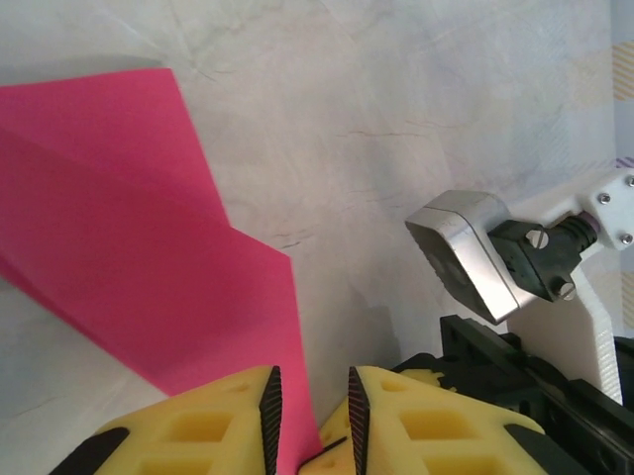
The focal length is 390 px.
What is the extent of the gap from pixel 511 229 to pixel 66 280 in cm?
12.8

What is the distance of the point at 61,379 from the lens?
0.327 feet

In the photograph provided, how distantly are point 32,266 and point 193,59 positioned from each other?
0.258 feet

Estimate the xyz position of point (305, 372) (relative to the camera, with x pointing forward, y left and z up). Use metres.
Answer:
(0.154, 0.002, -0.053)

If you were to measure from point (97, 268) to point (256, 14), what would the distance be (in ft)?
0.35

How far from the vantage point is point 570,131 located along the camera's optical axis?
403 millimetres

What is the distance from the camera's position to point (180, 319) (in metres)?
0.12

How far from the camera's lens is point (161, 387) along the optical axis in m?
0.12

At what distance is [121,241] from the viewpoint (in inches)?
4.30

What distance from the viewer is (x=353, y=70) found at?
0.18 m

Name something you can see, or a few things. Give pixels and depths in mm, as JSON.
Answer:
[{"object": "white mount", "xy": [570, 332], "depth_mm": 130}, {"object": "paper", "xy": [129, 257], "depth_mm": 111}]

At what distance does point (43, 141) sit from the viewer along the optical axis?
97mm

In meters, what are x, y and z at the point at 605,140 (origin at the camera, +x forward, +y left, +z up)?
(0.508, -0.389, 0.131)

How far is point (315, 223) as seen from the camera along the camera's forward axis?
16.0cm

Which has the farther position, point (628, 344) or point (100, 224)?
point (628, 344)

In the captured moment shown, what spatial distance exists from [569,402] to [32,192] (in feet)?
0.55

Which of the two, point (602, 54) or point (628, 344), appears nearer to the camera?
point (628, 344)

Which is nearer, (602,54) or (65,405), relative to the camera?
(65,405)
